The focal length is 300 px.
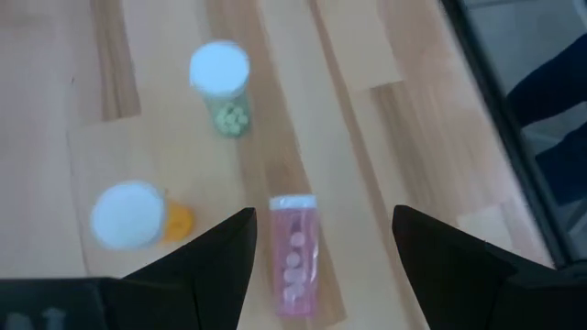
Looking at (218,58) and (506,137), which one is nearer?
(218,58)

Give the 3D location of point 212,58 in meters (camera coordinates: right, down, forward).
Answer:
(-0.038, -0.049, 0.133)

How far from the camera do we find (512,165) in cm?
20.7

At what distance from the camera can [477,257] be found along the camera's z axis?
65mm

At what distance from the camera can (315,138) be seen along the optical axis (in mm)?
195

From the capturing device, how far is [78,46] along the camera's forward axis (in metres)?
0.191

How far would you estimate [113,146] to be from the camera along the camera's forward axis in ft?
0.586

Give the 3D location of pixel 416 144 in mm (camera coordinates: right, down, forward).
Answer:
(82, -16, 202)

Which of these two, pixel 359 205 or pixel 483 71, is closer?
pixel 359 205

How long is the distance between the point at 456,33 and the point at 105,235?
26.2 cm

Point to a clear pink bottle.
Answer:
(295, 254)

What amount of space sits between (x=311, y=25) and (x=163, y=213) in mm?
168

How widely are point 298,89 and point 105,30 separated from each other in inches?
5.30

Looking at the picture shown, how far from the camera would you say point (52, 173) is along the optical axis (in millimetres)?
171

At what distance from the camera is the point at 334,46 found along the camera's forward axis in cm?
21.3

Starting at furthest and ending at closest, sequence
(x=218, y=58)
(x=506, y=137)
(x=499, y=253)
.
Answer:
(x=506, y=137) > (x=218, y=58) > (x=499, y=253)

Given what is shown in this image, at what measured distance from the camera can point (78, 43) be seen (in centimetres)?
19.2

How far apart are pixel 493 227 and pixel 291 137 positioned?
0.146 meters
